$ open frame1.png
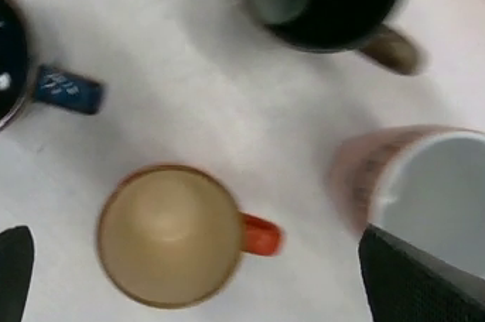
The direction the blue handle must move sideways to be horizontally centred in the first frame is right.
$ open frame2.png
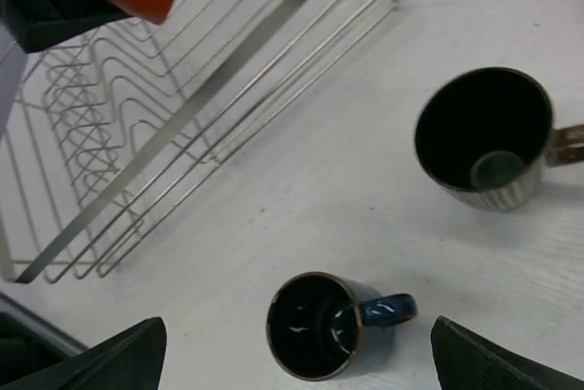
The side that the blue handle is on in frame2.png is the right.
